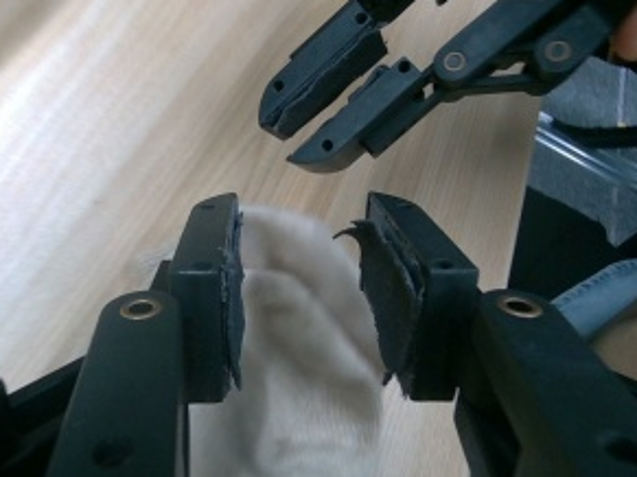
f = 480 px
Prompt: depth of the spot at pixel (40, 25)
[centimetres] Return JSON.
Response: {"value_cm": 18.3}

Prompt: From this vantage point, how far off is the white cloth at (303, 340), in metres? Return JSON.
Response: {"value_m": 0.163}

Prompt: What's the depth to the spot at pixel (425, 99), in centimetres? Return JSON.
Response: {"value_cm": 12.7}

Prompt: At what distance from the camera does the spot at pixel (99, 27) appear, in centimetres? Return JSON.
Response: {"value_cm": 19.2}

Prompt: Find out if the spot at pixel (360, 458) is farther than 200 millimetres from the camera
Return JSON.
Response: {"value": false}

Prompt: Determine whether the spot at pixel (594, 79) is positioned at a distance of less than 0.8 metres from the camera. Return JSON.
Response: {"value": false}

